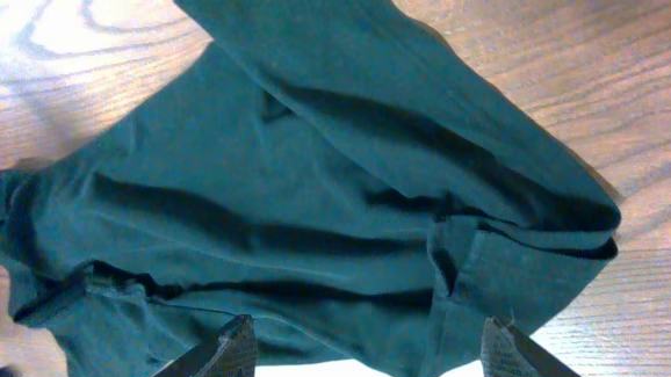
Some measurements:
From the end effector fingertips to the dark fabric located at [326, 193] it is 18.2 cm.
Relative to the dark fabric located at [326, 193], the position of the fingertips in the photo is lower.
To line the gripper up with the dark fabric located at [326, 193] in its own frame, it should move 3.1 cm left and 3.1 cm down.
